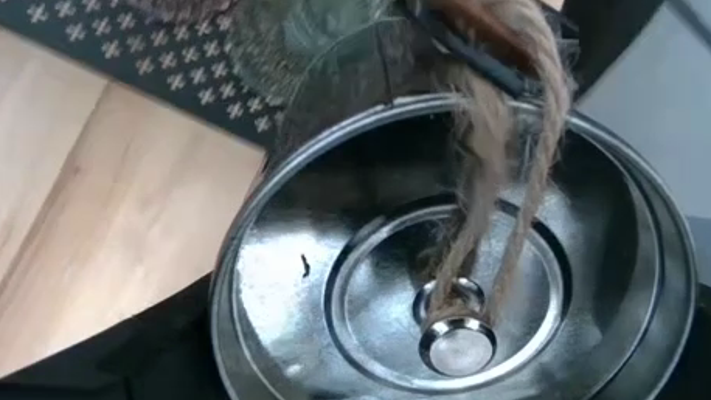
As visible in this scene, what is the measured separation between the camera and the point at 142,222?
0.395 m

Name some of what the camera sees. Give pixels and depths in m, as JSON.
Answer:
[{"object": "shiny silver holder", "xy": [438, 296], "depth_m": 0.085}]

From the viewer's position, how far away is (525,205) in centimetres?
8.0

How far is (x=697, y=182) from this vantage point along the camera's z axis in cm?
186.0

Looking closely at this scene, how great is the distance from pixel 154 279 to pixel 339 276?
353 millimetres

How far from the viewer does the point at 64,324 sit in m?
0.383

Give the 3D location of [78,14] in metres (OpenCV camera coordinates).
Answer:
(-0.131, -0.088, 0.247)

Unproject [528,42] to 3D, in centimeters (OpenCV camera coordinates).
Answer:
(2.5, -2.3, 7.1)

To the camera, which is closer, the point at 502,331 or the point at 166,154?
the point at 502,331

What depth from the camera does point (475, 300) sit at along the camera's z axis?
85 mm

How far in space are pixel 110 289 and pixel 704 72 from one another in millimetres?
2166

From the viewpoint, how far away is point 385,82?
3.07 inches

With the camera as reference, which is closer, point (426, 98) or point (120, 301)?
point (426, 98)

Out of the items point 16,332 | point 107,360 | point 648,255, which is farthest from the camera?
point 16,332

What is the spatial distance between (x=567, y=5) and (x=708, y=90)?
2.239m

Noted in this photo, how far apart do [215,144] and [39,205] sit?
0.126 m

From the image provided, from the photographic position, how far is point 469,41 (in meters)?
0.077

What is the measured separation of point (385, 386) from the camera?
0.319ft
